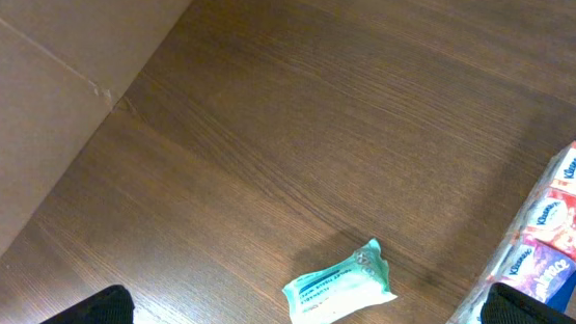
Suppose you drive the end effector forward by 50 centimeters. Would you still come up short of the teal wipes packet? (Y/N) N
